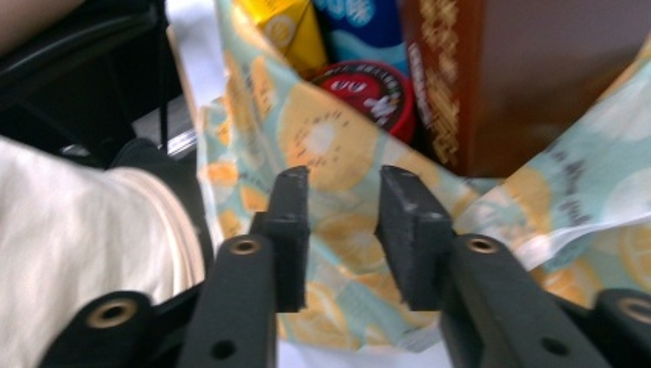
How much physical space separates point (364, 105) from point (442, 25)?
59 millimetres

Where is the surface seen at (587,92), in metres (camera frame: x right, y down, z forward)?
(0.084, -0.029, 0.106)

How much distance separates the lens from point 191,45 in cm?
40.4

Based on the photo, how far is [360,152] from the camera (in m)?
0.112

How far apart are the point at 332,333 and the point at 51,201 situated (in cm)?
19.4

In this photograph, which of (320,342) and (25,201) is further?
(25,201)

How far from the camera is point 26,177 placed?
212 mm

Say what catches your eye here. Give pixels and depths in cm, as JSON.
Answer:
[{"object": "fabric bag", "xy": [323, 146], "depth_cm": 11.9}, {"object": "red-lidded tub", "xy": [361, 92], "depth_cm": 15.3}]

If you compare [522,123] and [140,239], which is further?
[140,239]

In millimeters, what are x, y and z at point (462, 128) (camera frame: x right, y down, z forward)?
(46, -19, 111)

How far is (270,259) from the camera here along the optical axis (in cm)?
6.8

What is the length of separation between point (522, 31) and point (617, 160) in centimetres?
5.6

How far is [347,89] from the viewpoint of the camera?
0.513ft

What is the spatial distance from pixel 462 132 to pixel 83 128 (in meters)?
0.481

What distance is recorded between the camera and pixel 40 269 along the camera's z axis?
0.179m

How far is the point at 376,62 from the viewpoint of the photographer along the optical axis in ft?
0.537

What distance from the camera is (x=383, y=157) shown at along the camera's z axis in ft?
0.356

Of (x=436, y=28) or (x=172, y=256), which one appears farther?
(x=172, y=256)
